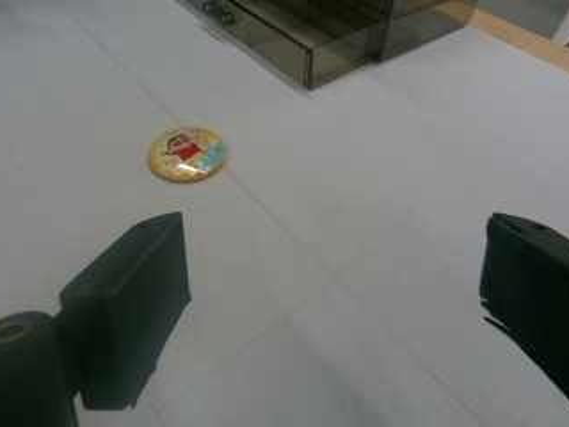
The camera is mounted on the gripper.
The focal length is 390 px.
Work out how far the point at [288, 260] is from the badge at pixel [185, 153].
Answer: 9.0 cm
Work out how far the point at [306, 212] is from the box at pixel [315, 31].
Answer: 20.6 cm
Work out how far the point at [381, 383] is from the point at [512, 95].
Answer: 25.1 cm
Work out how far the point at [292, 114] is from the point at [415, 189].
Answer: 9.8 cm
How much distance separates the camera from the badge at pixel [185, 153]?
Answer: 22.7 cm
